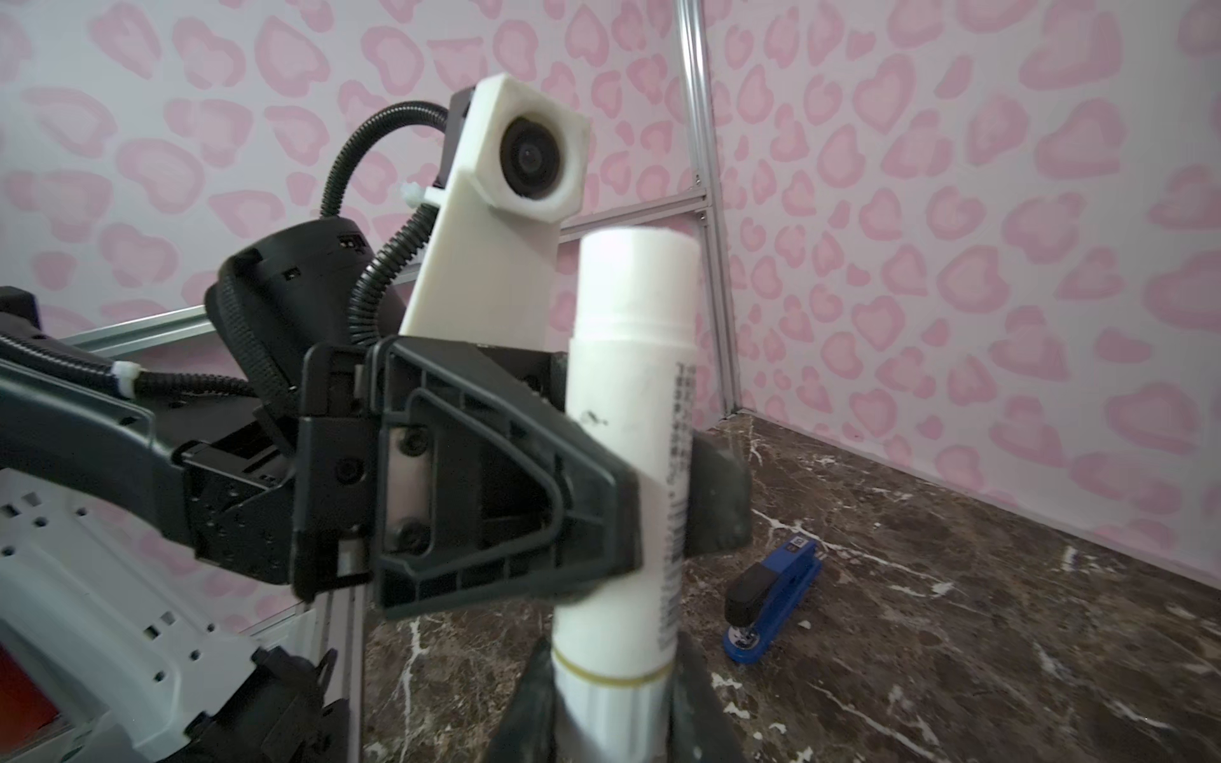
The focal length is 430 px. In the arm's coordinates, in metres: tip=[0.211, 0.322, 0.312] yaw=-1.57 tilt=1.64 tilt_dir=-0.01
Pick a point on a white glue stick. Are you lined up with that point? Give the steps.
White glue stick: pixel (638, 281)
Spot straight below the gripper: (602, 627)
Offset right in the picture ≈ 0.021 m
Offset up in the picture ≈ 0.008 m
Picture right, in the arm's axes = (cos(yaw), sin(yaw)) = (cos(-1.57), sin(-1.57)) = (0.001, -1.000)
Picture up, in the arm's axes = (-sin(yaw), cos(yaw)) = (1.000, 0.001)
Move = offset right * picture right + offset up * picture up = 0.021 * (0.001, -1.000) + 0.008 * (1.000, 0.001) = (0.008, -0.021) m
New position = tip + move = (0.211, 0.322) + (0.008, -0.021) = (0.219, 0.301) m
Distance to move = sqrt(0.008^2 + (-0.021)^2) = 0.022 m
Lined up (within 0.02 m)? 0.022 >= 0.02, so no
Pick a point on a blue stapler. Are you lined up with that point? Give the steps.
Blue stapler: pixel (765, 592)
Spot straight below the gripper: (602, 627)
Offset right in the picture ≈ 0.097 m
Offset up in the picture ≈ 0.235 m
Picture right, in the arm's axes = (cos(yaw), sin(yaw)) = (cos(-1.57), sin(-1.57)) = (0.001, -1.000)
Picture up, in the arm's axes = (-sin(yaw), cos(yaw)) = (1.000, 0.001)
Move = offset right * picture right + offset up * picture up = 0.097 * (0.001, -1.000) + 0.235 * (1.000, 0.001) = (0.235, -0.097) m
New position = tip + move = (0.211, 0.322) + (0.235, -0.097) = (0.446, 0.225) m
Distance to move = sqrt(0.235^2 + (-0.097)^2) = 0.254 m
Lined up (within 0.02 m)? 0.254 >= 0.02, so no
